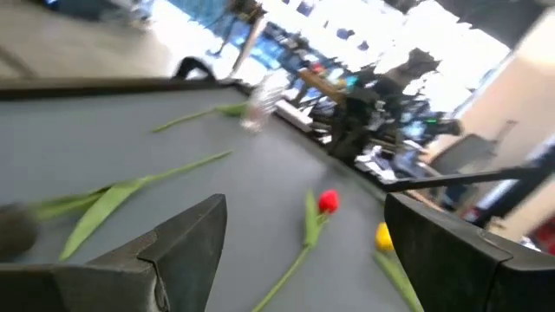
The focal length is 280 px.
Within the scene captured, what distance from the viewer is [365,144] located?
0.525 meters

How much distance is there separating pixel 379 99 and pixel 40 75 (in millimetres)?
2164

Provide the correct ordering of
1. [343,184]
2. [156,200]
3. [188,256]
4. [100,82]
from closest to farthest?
[188,256], [156,200], [100,82], [343,184]

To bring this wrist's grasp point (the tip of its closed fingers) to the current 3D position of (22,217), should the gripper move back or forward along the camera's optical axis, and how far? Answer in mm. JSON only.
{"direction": "forward", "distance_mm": 77}

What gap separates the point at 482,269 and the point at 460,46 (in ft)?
15.988

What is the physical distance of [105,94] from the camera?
413 mm

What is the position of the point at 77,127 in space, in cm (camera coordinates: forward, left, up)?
(32.5, 23.7, 3.6)

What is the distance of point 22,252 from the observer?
0.612ft

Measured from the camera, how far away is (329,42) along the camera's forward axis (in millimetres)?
4178

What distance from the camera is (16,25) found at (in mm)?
2129

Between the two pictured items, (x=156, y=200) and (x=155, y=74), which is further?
(x=155, y=74)

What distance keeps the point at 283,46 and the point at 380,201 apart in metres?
4.087

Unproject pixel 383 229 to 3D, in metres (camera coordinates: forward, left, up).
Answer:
(0.461, -0.170, -0.116)

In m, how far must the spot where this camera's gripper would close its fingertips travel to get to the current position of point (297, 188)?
0.383

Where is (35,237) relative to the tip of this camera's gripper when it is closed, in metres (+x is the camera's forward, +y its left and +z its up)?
(0.082, 0.179, -0.036)

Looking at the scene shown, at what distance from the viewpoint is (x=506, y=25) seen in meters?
3.804

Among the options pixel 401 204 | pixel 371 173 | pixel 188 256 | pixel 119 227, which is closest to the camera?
pixel 188 256

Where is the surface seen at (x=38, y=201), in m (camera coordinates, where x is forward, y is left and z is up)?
(0.228, 0.198, -0.035)

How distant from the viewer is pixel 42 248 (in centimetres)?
20.1

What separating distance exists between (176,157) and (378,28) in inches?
171.92

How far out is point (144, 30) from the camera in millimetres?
3729

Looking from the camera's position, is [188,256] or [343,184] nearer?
[188,256]

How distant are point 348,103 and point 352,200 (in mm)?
194

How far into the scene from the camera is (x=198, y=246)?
0.080m

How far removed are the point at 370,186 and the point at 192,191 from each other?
0.492 metres

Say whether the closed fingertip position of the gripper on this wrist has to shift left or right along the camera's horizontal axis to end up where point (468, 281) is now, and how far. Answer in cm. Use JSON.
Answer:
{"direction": "right", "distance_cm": 3.4}
